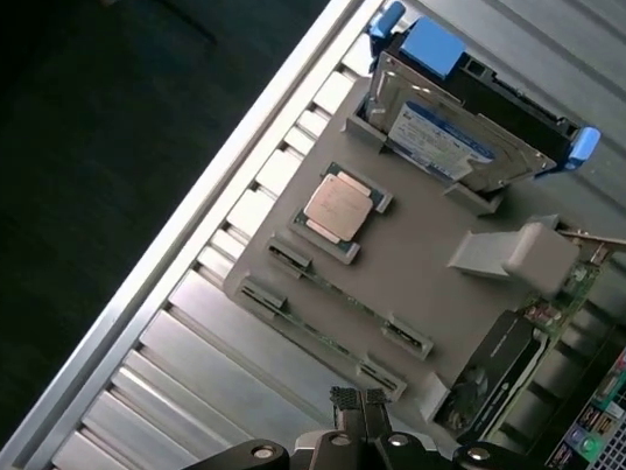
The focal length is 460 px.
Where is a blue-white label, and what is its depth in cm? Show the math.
Pixel: (433, 141)
Edge pixels: (396, 120), (472, 169)
Size in the image = √((472 − 396)² + (169 − 120)²) = 90 px
Actual size ≈ 5.7 cm
Depth = focal length × actual size ÷ size in the image = 460 × 5.7 ÷ 90 = 29.1 cm
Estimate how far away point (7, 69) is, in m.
1.236
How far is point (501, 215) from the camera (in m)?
0.364
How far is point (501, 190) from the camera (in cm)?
32.6
